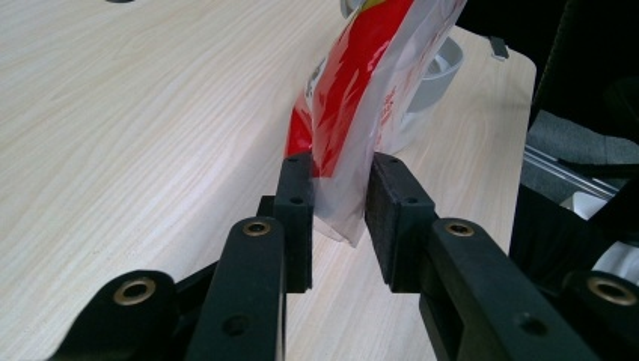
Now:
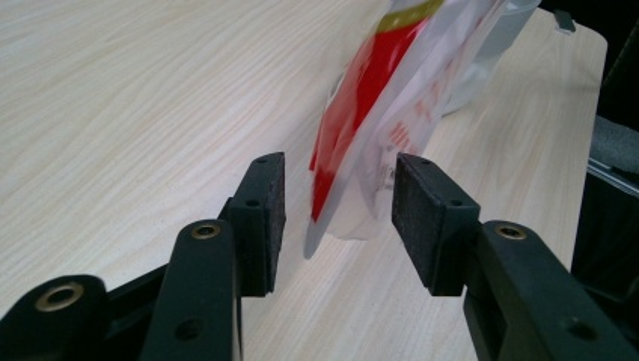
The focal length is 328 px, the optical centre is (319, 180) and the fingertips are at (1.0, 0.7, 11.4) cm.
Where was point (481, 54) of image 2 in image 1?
[416, 107]
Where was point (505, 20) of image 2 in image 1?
[433, 81]
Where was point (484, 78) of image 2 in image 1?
[424, 121]
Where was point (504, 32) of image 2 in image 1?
[431, 90]
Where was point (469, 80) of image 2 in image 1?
[409, 125]
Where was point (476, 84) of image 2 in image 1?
[418, 126]
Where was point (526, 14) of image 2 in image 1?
[451, 74]
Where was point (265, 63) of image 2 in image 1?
[217, 114]
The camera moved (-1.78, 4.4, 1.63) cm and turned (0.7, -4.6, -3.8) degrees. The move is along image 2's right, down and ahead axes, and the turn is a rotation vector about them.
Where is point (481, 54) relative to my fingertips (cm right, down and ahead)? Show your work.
In image 1: (416, 107)
Lens distortion: small
Corrected for the turn = (416, 107) rotated by (-0.7, 4.6, 3.8) degrees = (450, 117)
Parallax in y = 117 - 54 = 63 px
Pixels from centre = 117 - 180 = -63 px
Depth = (focal length * move down - pixels from centre * move ahead) / parallax = (328 * 4.4 - (-63) * 1.63) / 63 = (1443.2 - (-102.69)) / 63 = 1545.89 / 63 = 24.5 cm
Right of the camera ≈ 12.2 cm
Down from the camera ≈ -9.5 cm
From the fingertips = (right, down, depth) - fingertips = (12.2, -9.5, 24.5) - (1.0, 0.7, 11.4) = (11.2, -10.2, 13.1) cm
Between the fingers? no
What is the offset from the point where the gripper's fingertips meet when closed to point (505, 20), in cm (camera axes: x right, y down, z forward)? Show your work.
In image 1: (433, 81)
Lens distortion: small
Corrected for the turn = (433, 81) rotated by (-0.7, 4.6, 3.8) degrees = (469, 91)
Parallax in y = 91 - 20 = 71 px
Pixels from centre = 91 - 180 = -89 px
Depth = (focal length * move down - pixels from centre * move ahead) / parallax = (328 * 4.4 - (-89) * 1.63) / 71 = (1443.2 - (-145.07)) / 71 = 1588.27 / 71 = 22.4 cm
Right of the camera ≈ 12.9 cm
Down from the camera ≈ -11.0 cm
From the fingertips = (right, down, depth) - fingertips = (12.9, -11.0, 22.4) - (1.0, 0.7, 11.4) = (11.9, -11.7, 11.0) cm
Between the fingers? no
